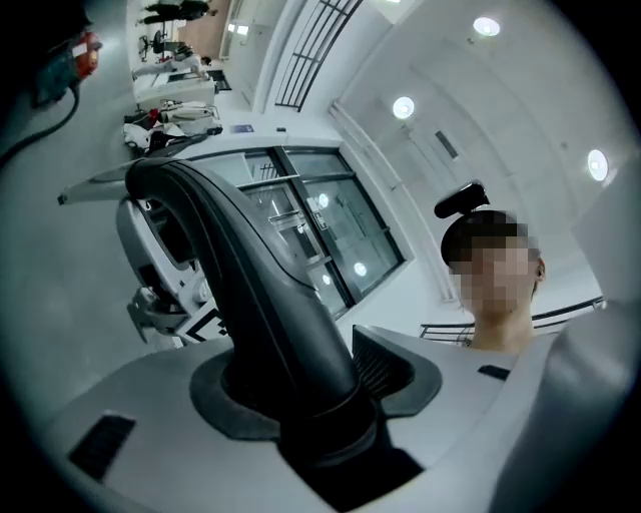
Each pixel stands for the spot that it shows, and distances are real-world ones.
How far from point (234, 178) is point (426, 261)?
4.72 m

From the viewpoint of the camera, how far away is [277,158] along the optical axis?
2831 mm

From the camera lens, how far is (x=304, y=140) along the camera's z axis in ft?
10.27

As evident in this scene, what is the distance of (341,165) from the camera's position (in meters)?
3.91

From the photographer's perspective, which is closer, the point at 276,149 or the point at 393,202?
the point at 276,149

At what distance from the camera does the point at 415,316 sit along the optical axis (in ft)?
9.42

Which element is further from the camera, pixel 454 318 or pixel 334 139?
pixel 334 139

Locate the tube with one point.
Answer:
(239, 281)

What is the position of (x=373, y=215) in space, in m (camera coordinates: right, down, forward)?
(1.358, -0.942, 3.702)

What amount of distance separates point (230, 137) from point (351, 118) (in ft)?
10.63

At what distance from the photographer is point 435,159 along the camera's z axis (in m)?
2.72

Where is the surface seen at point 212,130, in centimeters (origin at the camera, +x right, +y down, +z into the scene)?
(-178.0, -203.0, 178.6)

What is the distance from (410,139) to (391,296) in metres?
3.81

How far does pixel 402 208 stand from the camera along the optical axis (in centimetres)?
352.5

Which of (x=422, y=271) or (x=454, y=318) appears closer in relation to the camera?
(x=454, y=318)

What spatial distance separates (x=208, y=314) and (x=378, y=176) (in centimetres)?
436.7

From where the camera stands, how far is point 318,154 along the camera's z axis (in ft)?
12.13

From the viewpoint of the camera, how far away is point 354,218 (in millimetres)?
3379
